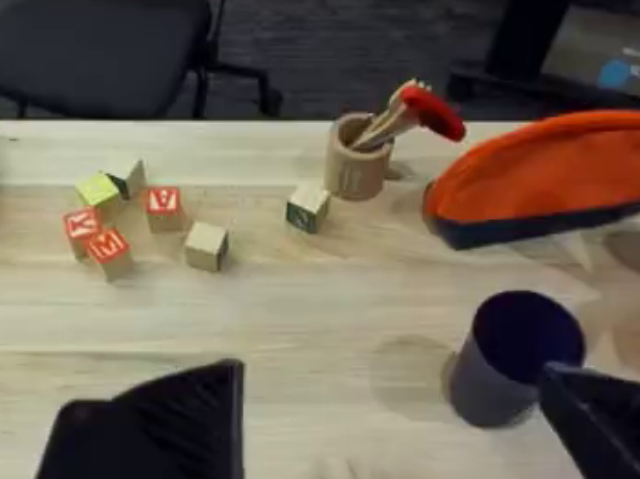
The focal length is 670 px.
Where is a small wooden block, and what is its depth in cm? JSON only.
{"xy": [309, 198], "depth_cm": 60.5}
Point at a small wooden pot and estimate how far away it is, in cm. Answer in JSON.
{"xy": [353, 169], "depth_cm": 60.6}
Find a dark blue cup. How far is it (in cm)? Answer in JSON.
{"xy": [525, 329], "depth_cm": 49.1}
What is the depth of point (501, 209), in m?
0.59
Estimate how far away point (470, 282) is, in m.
0.60
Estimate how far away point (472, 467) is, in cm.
51.3
